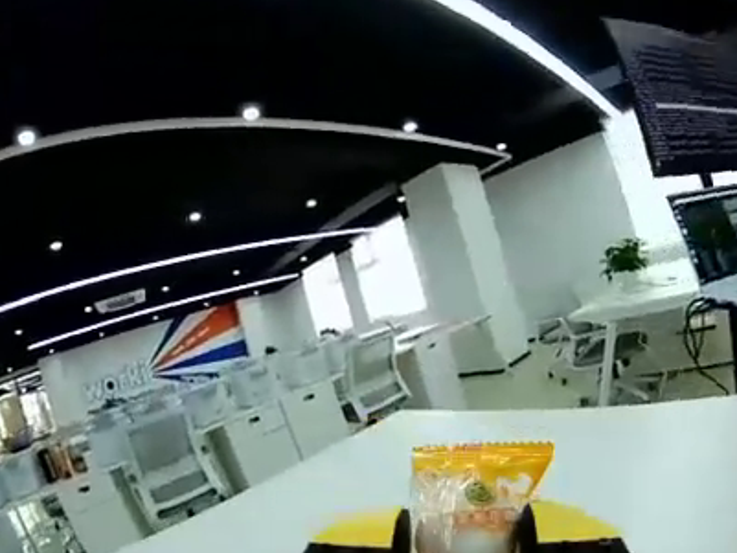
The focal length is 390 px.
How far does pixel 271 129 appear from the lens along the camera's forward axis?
3.198 metres

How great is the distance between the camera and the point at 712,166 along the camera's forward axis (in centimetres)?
54.7

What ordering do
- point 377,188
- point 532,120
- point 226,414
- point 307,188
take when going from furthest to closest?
point 377,188
point 307,188
point 532,120
point 226,414

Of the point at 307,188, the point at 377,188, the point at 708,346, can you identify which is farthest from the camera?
the point at 377,188

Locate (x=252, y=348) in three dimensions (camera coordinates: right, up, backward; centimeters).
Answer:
(-190.1, -108.4, -600.2)

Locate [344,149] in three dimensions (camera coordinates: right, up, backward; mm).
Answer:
(-299, 1335, -3977)

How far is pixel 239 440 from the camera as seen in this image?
2.054m

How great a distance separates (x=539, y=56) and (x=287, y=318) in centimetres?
517.2

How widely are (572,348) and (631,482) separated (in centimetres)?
204.2

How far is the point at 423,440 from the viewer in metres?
0.870

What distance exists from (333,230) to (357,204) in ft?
1.784

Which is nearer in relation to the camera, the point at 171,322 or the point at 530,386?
the point at 530,386

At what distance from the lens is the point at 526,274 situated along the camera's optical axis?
4938mm

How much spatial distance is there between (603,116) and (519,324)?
289.4 cm

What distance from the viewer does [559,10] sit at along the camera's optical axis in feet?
6.815

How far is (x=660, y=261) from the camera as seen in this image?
3.556 m

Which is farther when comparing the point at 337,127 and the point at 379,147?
the point at 379,147

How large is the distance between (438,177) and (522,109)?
1.263 m

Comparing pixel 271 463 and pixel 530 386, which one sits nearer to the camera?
pixel 271 463

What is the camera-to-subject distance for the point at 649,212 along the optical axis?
362.2 centimetres

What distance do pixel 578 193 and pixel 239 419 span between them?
447.1 centimetres

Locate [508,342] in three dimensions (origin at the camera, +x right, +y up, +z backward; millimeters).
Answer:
(1572, -745, -4143)

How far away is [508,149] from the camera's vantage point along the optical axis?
467.9 cm
